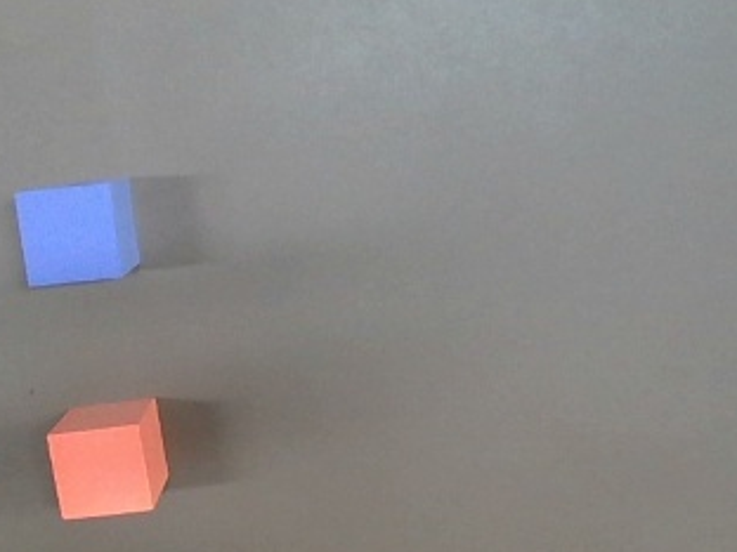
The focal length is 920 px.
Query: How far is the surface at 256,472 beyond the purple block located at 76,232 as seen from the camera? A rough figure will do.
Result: 10 cm
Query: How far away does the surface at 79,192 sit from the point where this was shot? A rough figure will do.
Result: 55 cm
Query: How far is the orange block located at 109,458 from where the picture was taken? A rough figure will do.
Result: 59 cm
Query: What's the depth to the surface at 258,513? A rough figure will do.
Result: 66 cm
